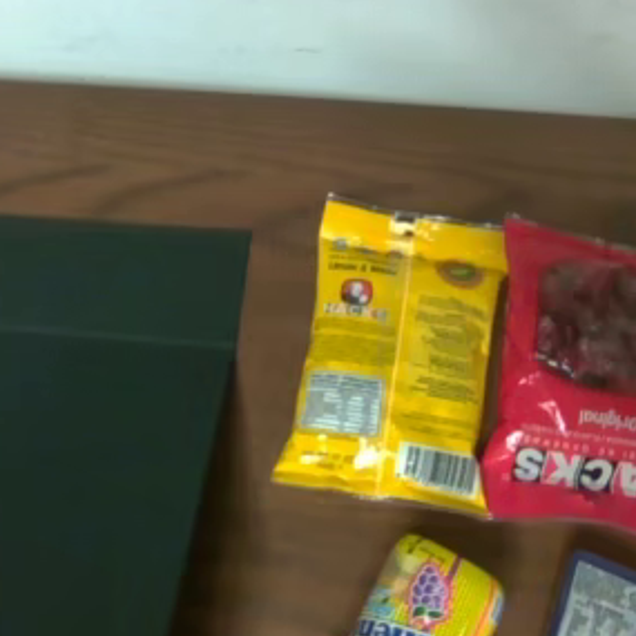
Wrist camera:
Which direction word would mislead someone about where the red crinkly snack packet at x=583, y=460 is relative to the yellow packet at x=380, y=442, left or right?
left

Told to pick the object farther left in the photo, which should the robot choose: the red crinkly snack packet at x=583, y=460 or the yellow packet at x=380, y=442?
the yellow packet

